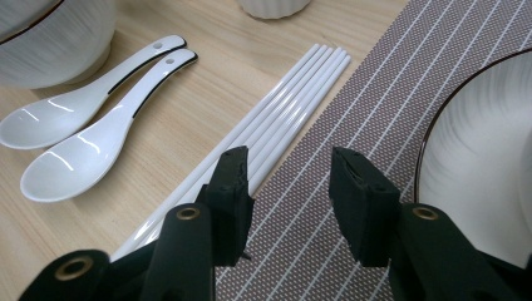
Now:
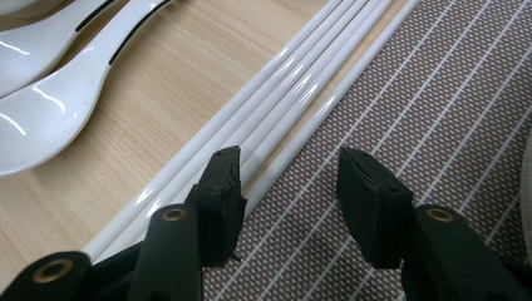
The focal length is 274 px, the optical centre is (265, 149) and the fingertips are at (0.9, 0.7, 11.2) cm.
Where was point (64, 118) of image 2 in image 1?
[99, 158]
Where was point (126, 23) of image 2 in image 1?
[146, 86]
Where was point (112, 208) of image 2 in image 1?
[133, 225]
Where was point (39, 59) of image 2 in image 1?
[80, 115]
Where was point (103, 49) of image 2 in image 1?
[129, 106]
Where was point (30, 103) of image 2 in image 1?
[76, 147]
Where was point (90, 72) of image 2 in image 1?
[119, 123]
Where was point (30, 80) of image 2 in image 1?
[75, 131]
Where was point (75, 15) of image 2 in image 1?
[108, 82]
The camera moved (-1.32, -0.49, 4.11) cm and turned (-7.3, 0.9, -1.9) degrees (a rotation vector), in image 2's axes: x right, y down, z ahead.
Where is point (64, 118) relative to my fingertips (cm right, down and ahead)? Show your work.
In image 1: (99, 158)
Lens distortion: small
Corrected for the turn = (99, 158) rotated by (7.3, -0.9, 1.9) degrees = (93, 117)
Disparity in x = 93 - 64 = 29 px
Pixels from centre = 93 - 265 = -172 px
Depth = (focal length * move right - pixels from centre * move ahead) / disparity = (274 * (-1.32) - (-172) * 4.11) / 29 = (-361.68 - (-706.92)) / 29 = 345.24 / 29 = 11.9 cm
Right of the camera = (x - centre x) * depth / focal length = (64 - 265) * 11.9 / 274 = -8.7 cm
Down from the camera = (y - centre y) * depth / focal length = (118 - 149) * 11.9 / 274 = -1.3 cm
Offset = (right, down, depth) - fingertips = (-8.7, -1.3, 11.9) - (0.9, 0.7, 11.2) = (-9.6, -2.0, 0.7) cm
Is that point where the fingertips would close? no
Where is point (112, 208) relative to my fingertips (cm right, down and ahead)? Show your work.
In image 1: (133, 225)
Lens distortion: small
Corrected for the turn = (133, 225) rotated by (7.3, -0.9, 1.9) degrees = (129, 185)
Disparity in y = 185 - 208 = -23 px
Pixels from centre = 185 - 149 = 36 px
Depth = (focal length * move down - pixels from centre * move ahead) / disparity = (274 * (-0.49) - 36 * 4.11) / (-23) = (-134.26 - 147.96) / (-23) = -282.22 / (-23) = 12.3 cm
Right of the camera = (x - centre x) * depth / focal length = (112 - 265) * 12.3 / 274 = -6.9 cm
Down from the camera = (y - centre y) * depth / focal length = (208 - 149) * 12.3 / 274 = 2.6 cm
Offset = (right, down, depth) - fingertips = (-6.9, 2.6, 12.3) - (0.9, 0.7, 11.2) = (-7.8, 1.9, 1.1) cm
Is that point where the fingertips would close? no
